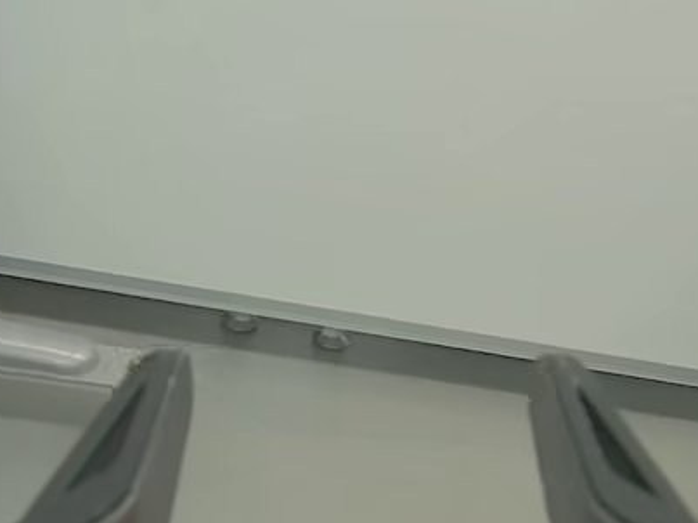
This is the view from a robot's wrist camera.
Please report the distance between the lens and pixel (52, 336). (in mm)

Measured from the camera, pixel (52, 336) is 723 millimeters away.

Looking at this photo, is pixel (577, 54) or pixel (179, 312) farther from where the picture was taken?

Comparing pixel (179, 312) and pixel (577, 54), the more distant object is pixel (179, 312).

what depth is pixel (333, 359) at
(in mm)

The image puts pixel (333, 359) at a depth of 913 millimeters.

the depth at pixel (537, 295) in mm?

Measured from the camera, pixel (537, 295) is 817 millimeters away.

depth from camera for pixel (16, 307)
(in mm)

The z-distance from the camera to pixel (16, 307) is 873 millimeters.

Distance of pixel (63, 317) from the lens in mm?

Relative to the camera, pixel (63, 317) sits at a depth of 880 millimeters.

